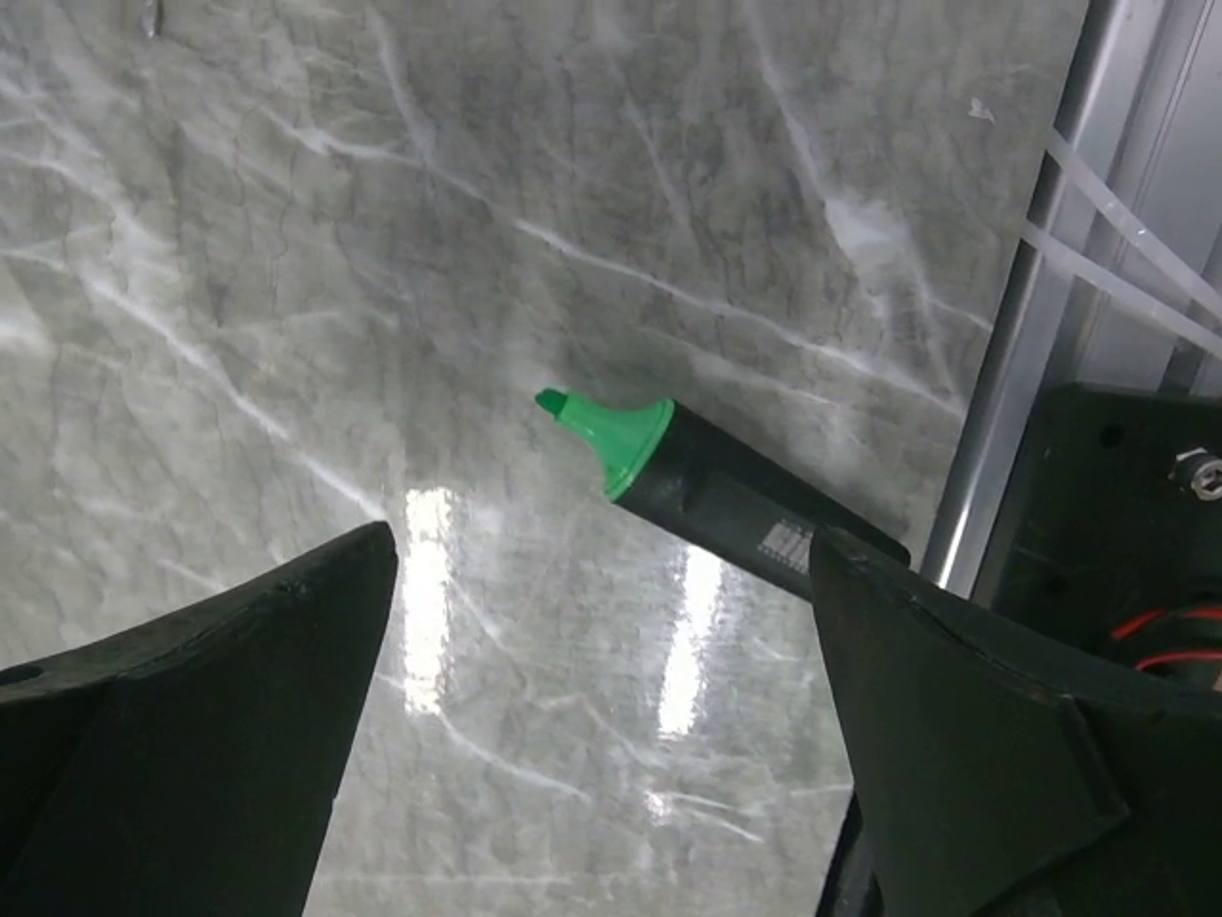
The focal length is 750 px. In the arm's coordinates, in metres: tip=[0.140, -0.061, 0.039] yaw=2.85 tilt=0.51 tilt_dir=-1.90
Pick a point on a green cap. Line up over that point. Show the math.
Green cap: pixel (625, 438)
Spot straight below the gripper: (601, 478)
Error right in the picture ≈ 0.006 m
Error up in the picture ≈ 0.016 m
Picture right, in the arm's axes = (cos(yaw), sin(yaw)) = (cos(2.85), sin(2.85)) = (-0.958, 0.287)
Picture up, in the arm's axes = (-sin(yaw), cos(yaw)) = (-0.287, -0.958)
Move = error right × picture right + error up × picture up = 0.006 × (-0.958, 0.287) + 0.016 × (-0.287, -0.958) = (-0.010, -0.014) m
Goal = tip + move = (0.140, -0.061) + (-0.010, -0.014) = (0.130, -0.075) m
Distance to move = √((-0.010)² + (-0.014)²) = 0.017 m
Lined up before moving (within 0.02 m)? 0.017 < 0.02, so yes
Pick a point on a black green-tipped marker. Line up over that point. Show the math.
Black green-tipped marker: pixel (676, 469)
Spot straight below the gripper: (601, 478)
Error right in the picture ≈ 0.016 m
Error up in the picture ≈ 0.009 m
Picture right, in the arm's axes = (cos(yaw), sin(yaw)) = (cos(2.85), sin(2.85)) = (-0.958, 0.287)
Picture up, in the arm's axes = (-sin(yaw), cos(yaw)) = (-0.287, -0.958)
Move = error right × picture right + error up × picture up = 0.016 × (-0.958, 0.287) + 0.009 × (-0.287, -0.958) = (-0.018, -0.004) m
Goal = tip + move = (0.140, -0.061) + (-0.018, -0.004) = (0.122, -0.065) m
Distance to move = √((-0.018)² + (-0.004)²) = 0.018 m
Lined up before moving (within 0.02 m)? 0.018 < 0.02, so yes
